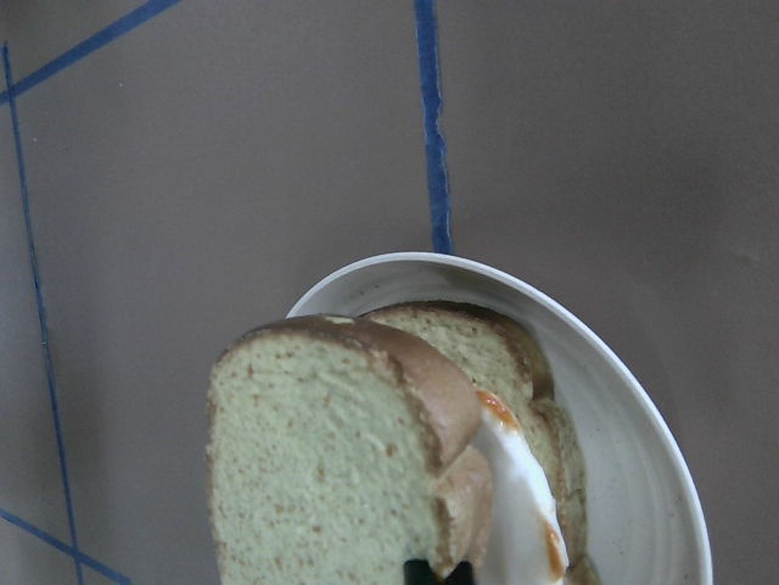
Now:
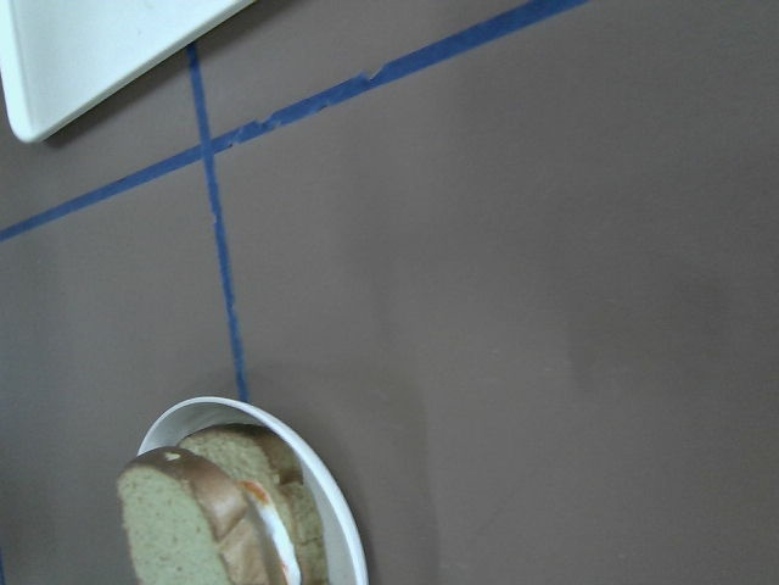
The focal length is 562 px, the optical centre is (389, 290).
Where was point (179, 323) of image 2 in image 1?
[269, 208]
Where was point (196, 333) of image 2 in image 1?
[293, 220]
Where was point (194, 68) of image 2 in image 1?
out of view
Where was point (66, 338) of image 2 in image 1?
[116, 236]
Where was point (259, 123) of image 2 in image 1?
out of view
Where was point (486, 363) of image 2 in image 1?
out of view
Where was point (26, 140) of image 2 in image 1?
out of view
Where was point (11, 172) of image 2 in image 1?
[51, 30]
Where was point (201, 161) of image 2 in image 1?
out of view
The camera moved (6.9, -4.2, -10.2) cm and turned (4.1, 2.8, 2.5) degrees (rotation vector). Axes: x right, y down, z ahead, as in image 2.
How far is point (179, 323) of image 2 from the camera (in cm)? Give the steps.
In image 1: (269, 208)
Lens distortion: small
With the camera's turn undone = (269, 208) rotated by (-4.1, -2.8, -2.5) degrees = (238, 254)
Shift in y = 254 - 323 = -69 px
Pixels from centre = 254 - 290 = -36 px
Depth = (focal length × move down - pixels from centre × move ahead) / shift = (562 × (-4.2) - (-36) × (-10.2)) / (-69) = (-2360.4 - 367.2) / (-69) = -2727.6 / (-69) = 39.5 cm
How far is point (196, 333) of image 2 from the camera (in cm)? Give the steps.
In image 1: (293, 220)
Lens distortion: small
With the camera's turn undone = (293, 220) rotated by (-4.1, -2.8, -2.5) degrees = (263, 265)
Shift in y = 265 - 333 = -68 px
Pixels from centre = 265 - 290 = -25 px
Depth = (focal length × move down - pixels from centre × move ahead) / shift = (562 × (-4.2) - (-25) × (-10.2)) / (-68) = (-2360.4 - 255) / (-68) = -2615.4 / (-68) = 38.5 cm
